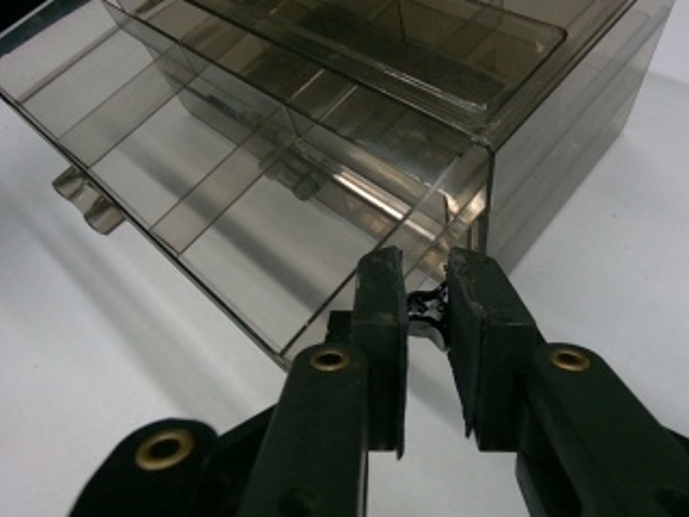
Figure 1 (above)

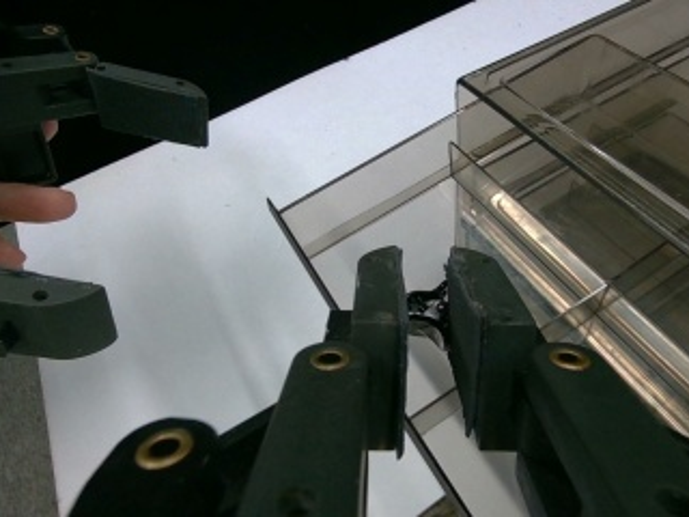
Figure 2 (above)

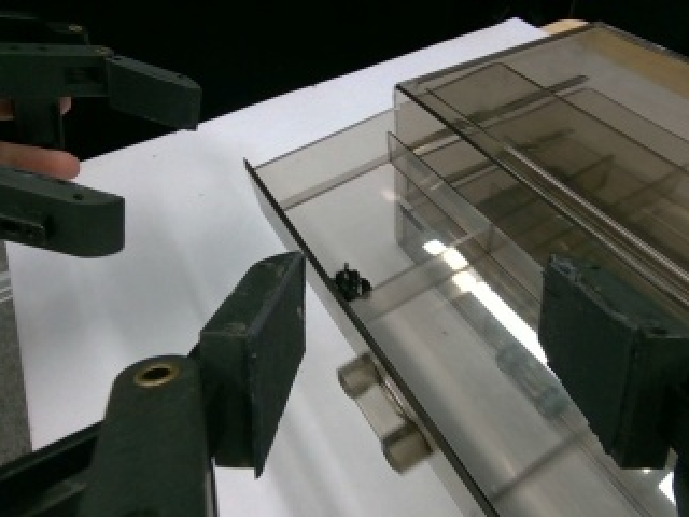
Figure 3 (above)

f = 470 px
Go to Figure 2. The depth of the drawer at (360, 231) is seventeen centimetres.
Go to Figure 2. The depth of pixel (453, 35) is thirty-five centimetres.
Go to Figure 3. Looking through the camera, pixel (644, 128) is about twenty-four centimetres away.
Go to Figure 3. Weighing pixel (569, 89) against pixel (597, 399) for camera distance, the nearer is pixel (597, 399).
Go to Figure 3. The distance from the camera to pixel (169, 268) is twenty-nine centimetres.
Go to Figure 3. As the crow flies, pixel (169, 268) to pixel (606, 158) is twenty-four centimetres.
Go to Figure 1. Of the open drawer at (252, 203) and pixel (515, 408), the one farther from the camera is the open drawer at (252, 203).
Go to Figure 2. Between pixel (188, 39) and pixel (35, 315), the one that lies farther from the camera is pixel (188, 39).
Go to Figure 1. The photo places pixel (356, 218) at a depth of twenty-five centimetres.
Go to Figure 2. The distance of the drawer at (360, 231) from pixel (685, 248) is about ten centimetres.
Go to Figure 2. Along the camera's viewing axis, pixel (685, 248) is eleven centimetres out.
